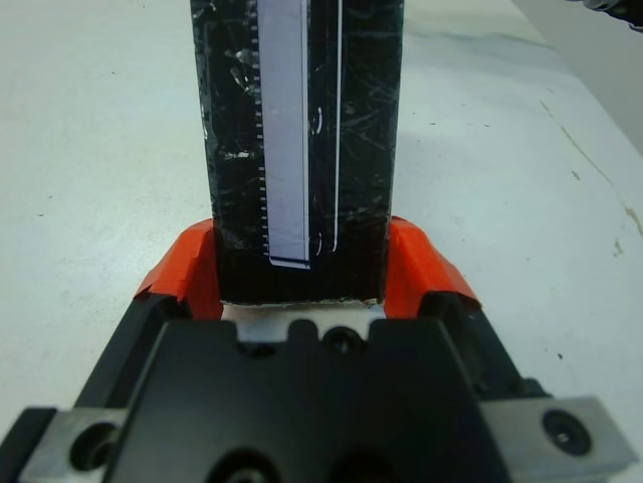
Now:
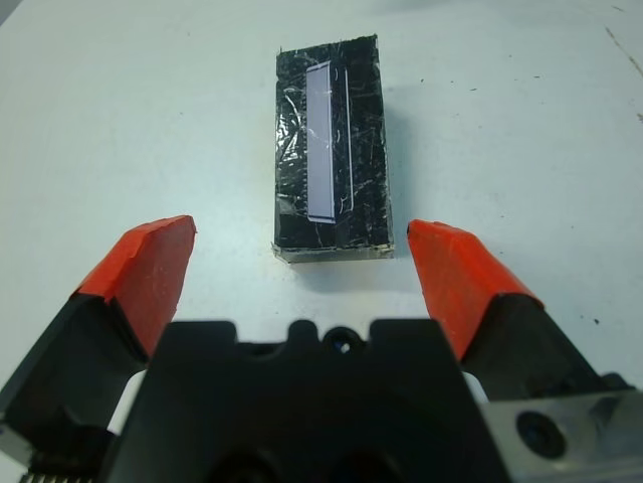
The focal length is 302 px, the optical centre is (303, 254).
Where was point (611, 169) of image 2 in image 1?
[555, 215]
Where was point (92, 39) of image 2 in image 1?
out of view
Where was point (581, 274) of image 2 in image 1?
[544, 310]
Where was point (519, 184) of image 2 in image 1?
[479, 216]
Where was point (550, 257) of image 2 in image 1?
[514, 290]
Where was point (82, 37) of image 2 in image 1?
out of view
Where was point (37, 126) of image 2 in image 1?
out of view
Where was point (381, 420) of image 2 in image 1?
on the gripper
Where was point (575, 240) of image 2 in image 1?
[534, 276]
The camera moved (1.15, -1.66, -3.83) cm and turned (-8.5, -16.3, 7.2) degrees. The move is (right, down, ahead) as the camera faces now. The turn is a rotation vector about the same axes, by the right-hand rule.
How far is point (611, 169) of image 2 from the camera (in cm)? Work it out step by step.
In image 1: (555, 215)
Lens distortion: too large to triangulate
Depth ≈ 14.7 cm
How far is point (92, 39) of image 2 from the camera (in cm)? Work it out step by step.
In image 1: out of view, so can't triangulate
Depth ≈ 31.5 cm
